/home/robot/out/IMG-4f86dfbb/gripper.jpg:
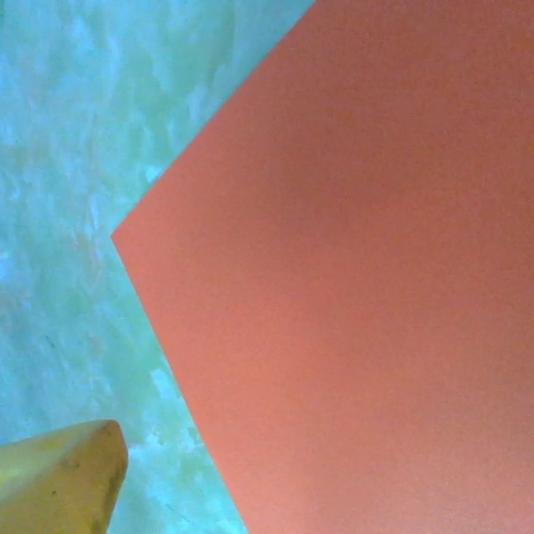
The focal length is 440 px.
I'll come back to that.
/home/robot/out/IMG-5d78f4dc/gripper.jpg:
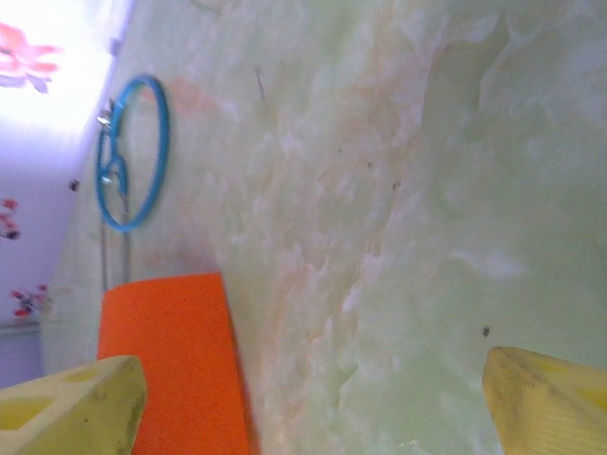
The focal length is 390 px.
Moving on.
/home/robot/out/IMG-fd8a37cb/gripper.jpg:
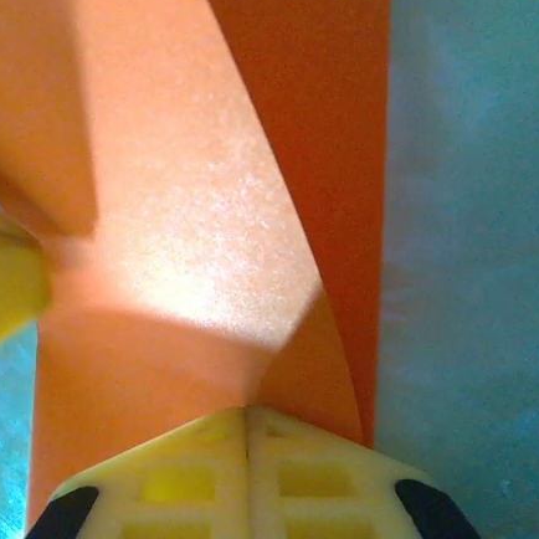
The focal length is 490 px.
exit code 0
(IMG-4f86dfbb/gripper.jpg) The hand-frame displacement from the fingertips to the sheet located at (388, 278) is 1.4cm right, 2.4cm up and 2.8cm forward.
